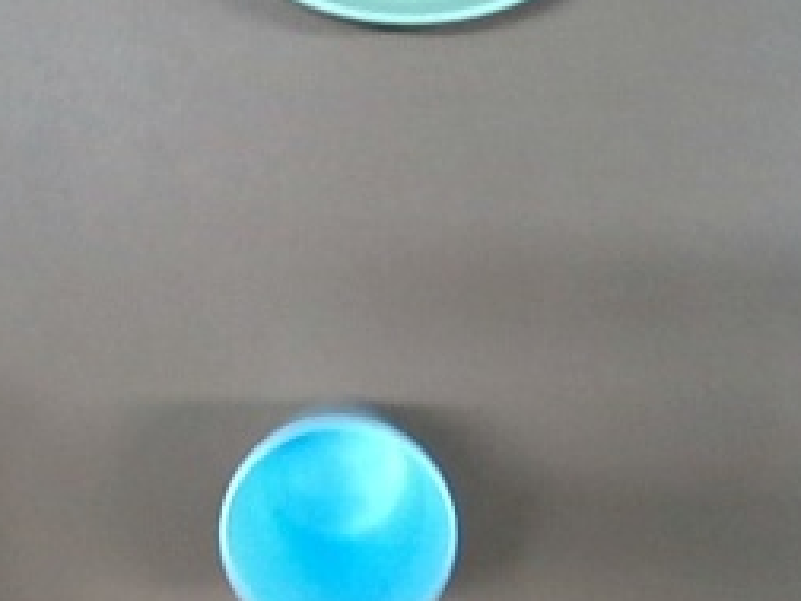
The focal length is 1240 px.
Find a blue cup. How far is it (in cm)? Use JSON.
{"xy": [341, 516], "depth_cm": 48.3}
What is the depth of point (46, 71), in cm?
45.9
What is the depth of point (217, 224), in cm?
46.7
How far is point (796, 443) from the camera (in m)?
0.470
